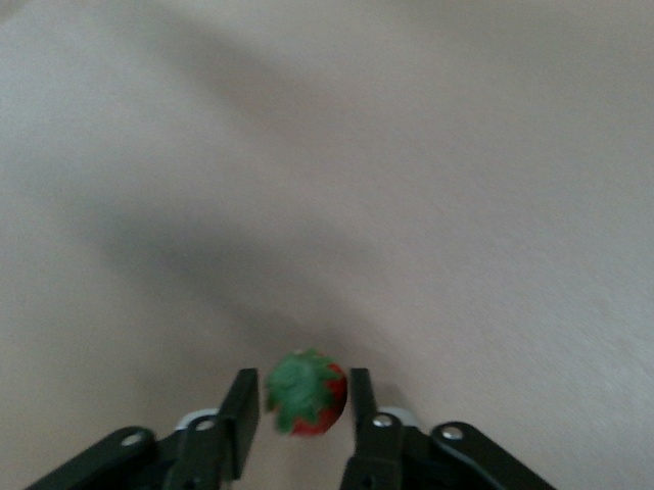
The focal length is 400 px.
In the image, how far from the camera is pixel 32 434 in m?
0.20

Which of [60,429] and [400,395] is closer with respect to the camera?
[400,395]

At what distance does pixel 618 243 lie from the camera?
6.61 inches

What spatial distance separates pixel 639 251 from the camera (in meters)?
0.17

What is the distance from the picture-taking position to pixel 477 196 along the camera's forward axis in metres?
0.18

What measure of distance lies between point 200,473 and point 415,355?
4.33 inches

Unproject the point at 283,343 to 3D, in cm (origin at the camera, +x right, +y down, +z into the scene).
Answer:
(-2.2, 4.5, 18.5)

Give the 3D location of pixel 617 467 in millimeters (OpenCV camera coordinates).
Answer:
(114, 87, 155)

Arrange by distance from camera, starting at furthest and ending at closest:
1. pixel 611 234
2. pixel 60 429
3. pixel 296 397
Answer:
pixel 60 429
pixel 611 234
pixel 296 397

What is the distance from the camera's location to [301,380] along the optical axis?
0.14m

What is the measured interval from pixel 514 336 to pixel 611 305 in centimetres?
4.2

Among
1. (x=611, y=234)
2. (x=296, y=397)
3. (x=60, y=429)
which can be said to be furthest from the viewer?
(x=60, y=429)

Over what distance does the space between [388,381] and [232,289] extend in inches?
3.37

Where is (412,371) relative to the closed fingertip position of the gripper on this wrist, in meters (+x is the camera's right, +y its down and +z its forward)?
(0.047, -0.005, 0.011)

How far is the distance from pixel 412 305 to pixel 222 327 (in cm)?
9.1

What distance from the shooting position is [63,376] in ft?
0.66

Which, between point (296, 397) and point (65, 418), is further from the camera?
point (65, 418)

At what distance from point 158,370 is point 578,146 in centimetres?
22.3

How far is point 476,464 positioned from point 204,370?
13.5cm

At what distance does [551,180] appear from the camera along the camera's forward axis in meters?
0.18

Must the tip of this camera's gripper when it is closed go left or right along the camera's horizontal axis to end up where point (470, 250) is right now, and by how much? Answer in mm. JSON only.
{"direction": "right", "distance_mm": 75}

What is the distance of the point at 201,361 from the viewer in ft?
0.63

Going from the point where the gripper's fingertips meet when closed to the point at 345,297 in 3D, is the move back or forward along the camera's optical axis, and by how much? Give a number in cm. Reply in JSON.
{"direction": "forward", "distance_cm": 2.1}

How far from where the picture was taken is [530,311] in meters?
0.17

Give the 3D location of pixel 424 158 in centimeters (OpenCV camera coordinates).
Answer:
(4.5, -4.2, 18.9)

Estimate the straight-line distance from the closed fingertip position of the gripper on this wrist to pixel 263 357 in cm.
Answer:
3.1

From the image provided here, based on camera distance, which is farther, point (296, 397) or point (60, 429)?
point (60, 429)
